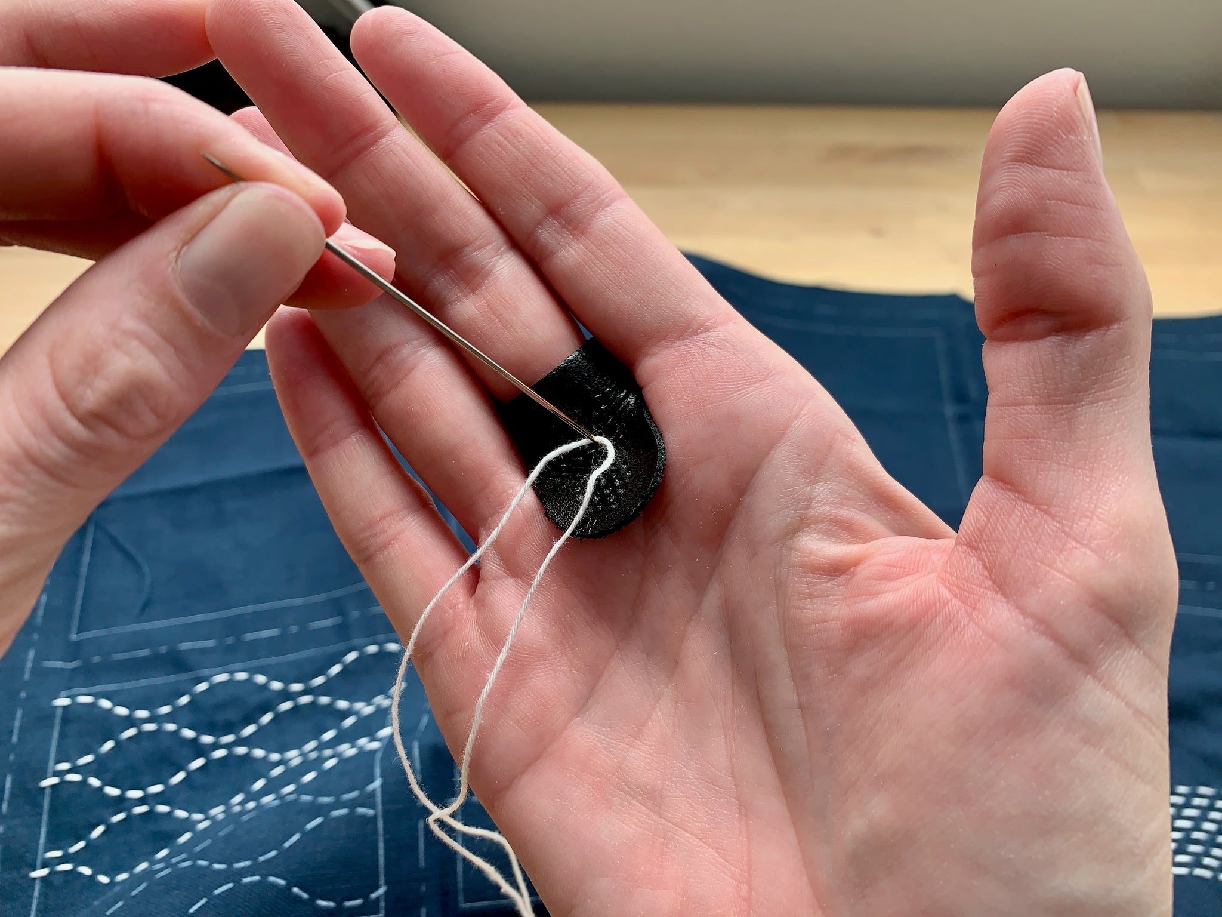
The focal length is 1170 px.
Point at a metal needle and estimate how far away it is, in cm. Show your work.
Position in the image: (429, 318)
Endpoints: (201, 153), (591, 439)
Size in the image = sqrt((591 - 201)^2 + (439 - 153)^2) = 484 px
True size ≈ 4.8 cm
Depth = focal length * true size / size in the image = 1170 * 4.8 / 484 = 11.6 cm
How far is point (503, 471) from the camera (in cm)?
13.3
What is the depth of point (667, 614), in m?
0.128
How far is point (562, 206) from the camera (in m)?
0.135
